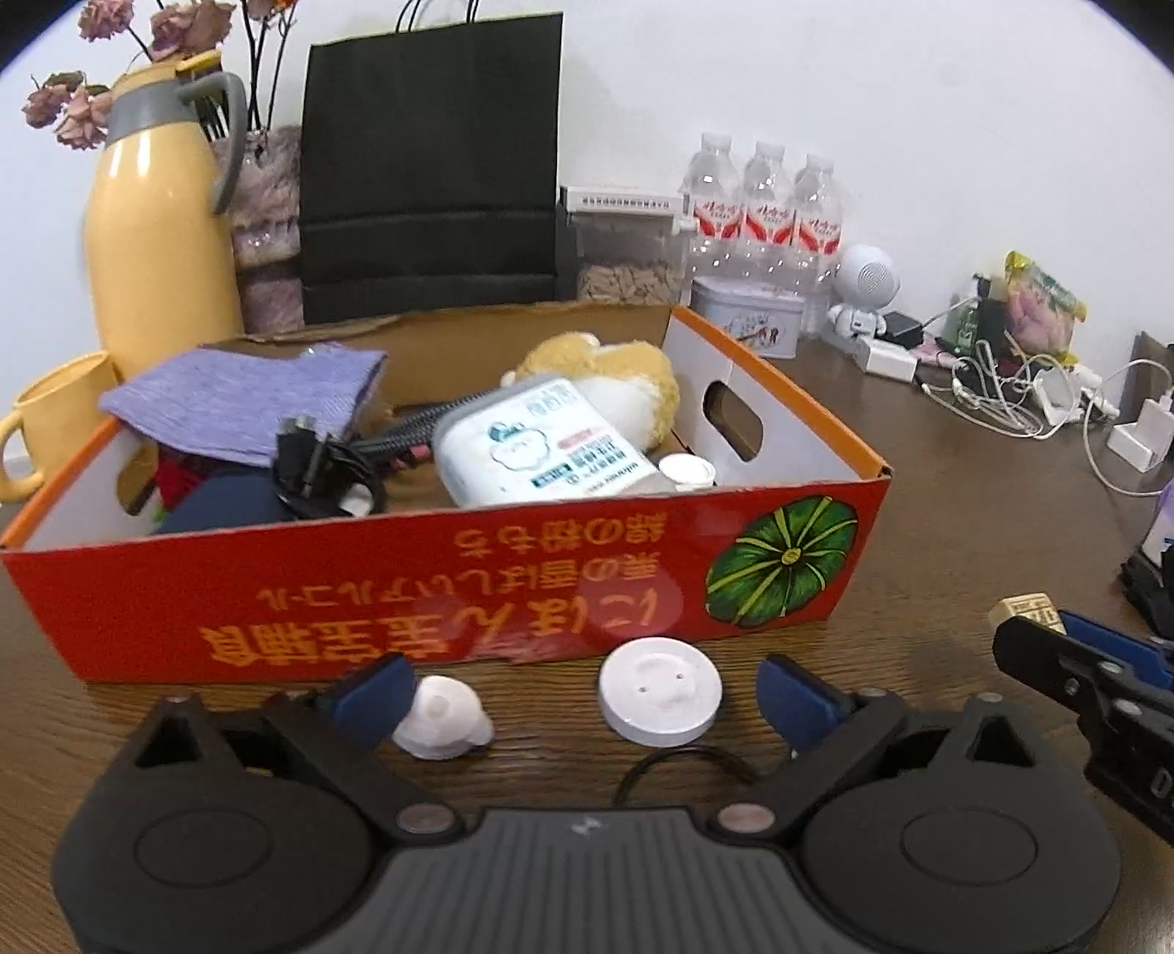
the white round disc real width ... 4 cm
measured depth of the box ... 15 cm
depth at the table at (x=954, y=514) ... 28 cm
